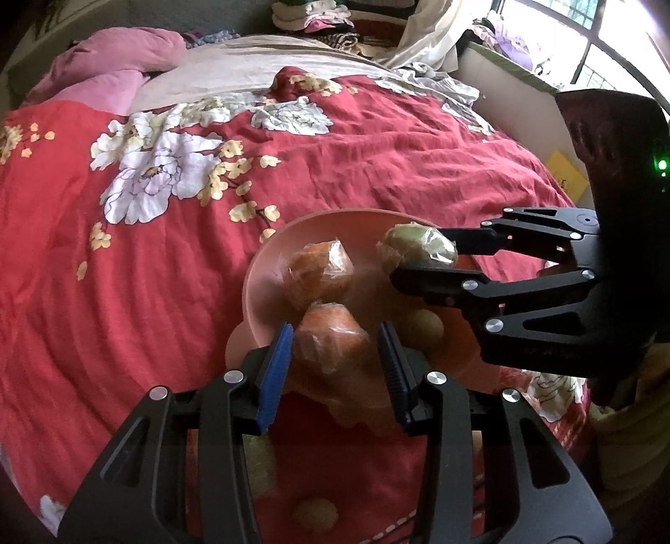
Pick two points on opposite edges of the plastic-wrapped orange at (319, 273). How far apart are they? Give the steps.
Actual span ≈ 4.1 cm
Opposite edges: (283, 283), (352, 264)
Span in the image = √((352 - 283)² + (283 - 264)²) = 72 px
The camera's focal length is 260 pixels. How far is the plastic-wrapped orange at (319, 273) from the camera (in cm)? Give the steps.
Depth = focal length × actual span / span in the image = 260 × 4.1 / 72 = 14.8 cm
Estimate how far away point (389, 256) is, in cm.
14.5
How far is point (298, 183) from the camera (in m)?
0.219
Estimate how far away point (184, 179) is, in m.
0.204
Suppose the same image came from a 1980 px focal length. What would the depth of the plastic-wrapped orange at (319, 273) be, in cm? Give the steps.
Depth = focal length × actual span / span in the image = 1980 × 4.1 / 72 = 112.7 cm
